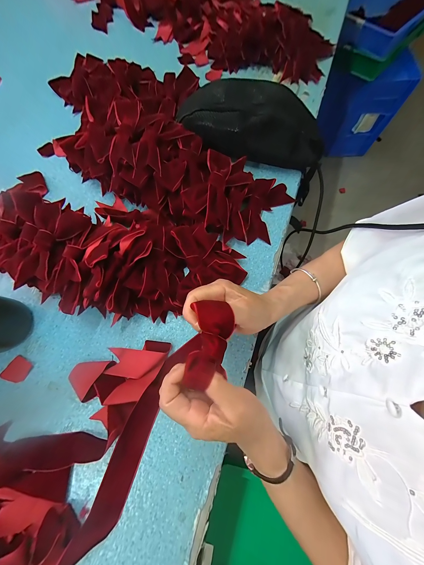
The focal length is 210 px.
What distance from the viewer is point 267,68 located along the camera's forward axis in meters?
0.487

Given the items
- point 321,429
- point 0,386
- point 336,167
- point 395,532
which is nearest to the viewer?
point 395,532

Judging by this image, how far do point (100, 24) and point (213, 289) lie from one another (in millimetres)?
766

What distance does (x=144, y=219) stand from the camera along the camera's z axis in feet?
1.206

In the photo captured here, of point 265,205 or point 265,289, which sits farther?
point 265,205

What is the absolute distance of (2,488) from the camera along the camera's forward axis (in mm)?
250

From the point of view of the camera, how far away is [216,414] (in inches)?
7.69

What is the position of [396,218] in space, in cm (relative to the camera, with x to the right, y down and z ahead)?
(20.3, -7.1, 23.3)

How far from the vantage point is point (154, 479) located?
0.276m

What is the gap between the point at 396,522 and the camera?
0.144 m

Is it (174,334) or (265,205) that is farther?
(265,205)

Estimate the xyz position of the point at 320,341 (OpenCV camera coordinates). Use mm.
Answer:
(123, 68, 242)

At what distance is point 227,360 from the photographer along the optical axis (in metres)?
0.318

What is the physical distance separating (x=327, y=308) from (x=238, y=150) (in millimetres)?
329

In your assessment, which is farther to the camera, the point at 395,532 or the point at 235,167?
the point at 235,167

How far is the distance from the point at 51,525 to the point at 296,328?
390 millimetres

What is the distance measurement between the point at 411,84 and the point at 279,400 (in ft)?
4.614

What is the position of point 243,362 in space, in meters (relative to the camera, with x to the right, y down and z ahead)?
(0.047, 0.119, 0.317)

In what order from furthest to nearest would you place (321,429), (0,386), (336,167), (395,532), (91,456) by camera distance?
(336,167) > (0,386) > (91,456) > (321,429) > (395,532)

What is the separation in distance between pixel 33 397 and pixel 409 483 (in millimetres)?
423

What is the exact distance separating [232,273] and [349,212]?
1267 mm

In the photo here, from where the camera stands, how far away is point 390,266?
20.0 centimetres

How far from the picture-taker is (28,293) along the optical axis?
0.349 metres
